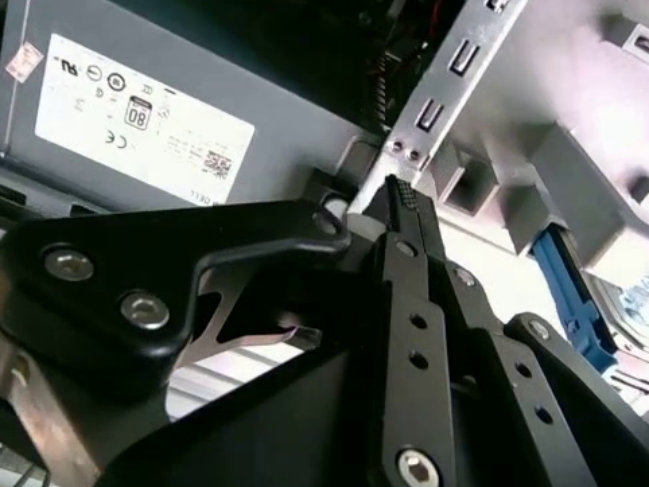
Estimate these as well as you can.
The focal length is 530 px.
Q: How far does the large grey power-supply box at pixel (x=190, y=88) lie from the point of view of this shot?
A: 19.9 cm
Q: distance the large grey power-supply box at pixel (x=190, y=88) and point (x=123, y=101)
A: 2.7 cm
Q: Could you work out the distance between point (x=57, y=283) and point (x=117, y=362)?
A: 1.4 cm
Q: how far away is point (x=94, y=289) from point (x=624, y=437)
A: 8.9 cm
Q: So how far away from us is point (x=431, y=226) in this picture?
A: 14.1 cm
Q: Along the viewing direction, how far away is point (x=123, y=101)?
A: 20.5 cm
